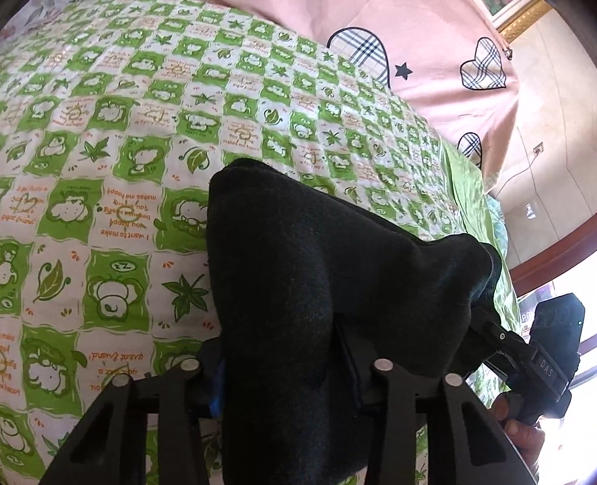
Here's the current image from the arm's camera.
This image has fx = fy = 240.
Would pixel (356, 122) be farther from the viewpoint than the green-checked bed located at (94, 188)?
yes

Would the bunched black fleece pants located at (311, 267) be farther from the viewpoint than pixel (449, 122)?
no

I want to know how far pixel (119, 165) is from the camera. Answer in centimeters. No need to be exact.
13 cm

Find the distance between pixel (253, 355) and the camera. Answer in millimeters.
84 mm

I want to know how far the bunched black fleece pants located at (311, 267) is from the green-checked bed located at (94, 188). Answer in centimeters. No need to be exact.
15 cm

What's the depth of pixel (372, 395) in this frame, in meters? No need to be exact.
0.06 m

